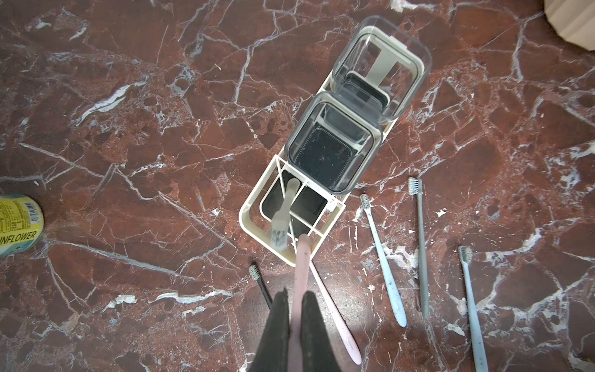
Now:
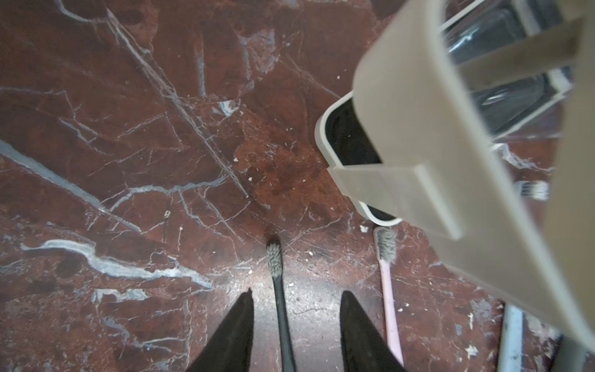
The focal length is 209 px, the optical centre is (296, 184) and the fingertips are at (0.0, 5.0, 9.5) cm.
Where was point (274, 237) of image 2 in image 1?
[253, 262]
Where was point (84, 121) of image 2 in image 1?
[160, 239]
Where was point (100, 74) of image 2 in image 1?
[161, 217]
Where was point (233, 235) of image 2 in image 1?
[234, 267]
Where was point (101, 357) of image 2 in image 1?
[192, 343]
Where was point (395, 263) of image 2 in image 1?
[314, 255]
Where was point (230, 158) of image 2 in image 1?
[223, 233]
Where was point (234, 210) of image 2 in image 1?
[231, 256]
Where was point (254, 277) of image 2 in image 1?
[250, 284]
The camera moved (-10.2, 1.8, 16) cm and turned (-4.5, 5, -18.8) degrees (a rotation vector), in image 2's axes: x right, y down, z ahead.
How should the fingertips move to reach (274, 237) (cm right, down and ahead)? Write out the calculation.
Same point in image 1: (253, 262)
Lens distortion: small
Without the rotation = (253, 262) rotated by (4.5, -5, 18.8) degrees = (215, 225)
Shift in x = 215 − 274 = -59 px
Pixels from centre = 215 − 296 = -81 px
Depth = (focal length × move right − pixels from centre × move ahead) / shift = (209 × (-10.2) − (-81) × 16) / (-59) = (-2131.8 − (-1296)) / (-59) = -835.8 / (-59) = 14.2 cm
Right of the camera ≈ -1.5 cm
Down from the camera ≈ 3.3 cm
Offset = (right, down, depth) − fingertips = (-1.5, 3.3, 14.2) − (0.0, 5.0, 9.5) = (-1.5, -1.7, 4.7) cm
Would the fingertips close on that exact spot? no
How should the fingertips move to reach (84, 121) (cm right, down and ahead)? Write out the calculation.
Same point in image 1: (160, 239)
Lens distortion: small, but non-square pixels can throw off triangulation
Depth by eye ≈ 13.6 cm
Right of the camera ≈ -13.9 cm
Down from the camera ≈ -3.9 cm
Offset = (right, down, depth) − fingertips = (-13.9, -3.9, 13.6) − (0.0, 5.0, 9.5) = (-13.9, -8.9, 4.1) cm
Would the fingertips close on that exact spot? no
